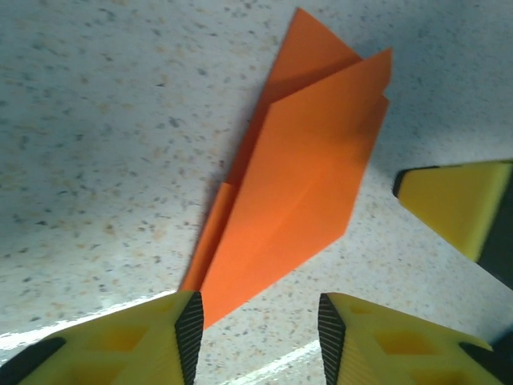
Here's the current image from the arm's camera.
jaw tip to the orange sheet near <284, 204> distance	3.2 in.
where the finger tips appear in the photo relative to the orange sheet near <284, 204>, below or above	Below.
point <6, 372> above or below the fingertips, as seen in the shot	Below.
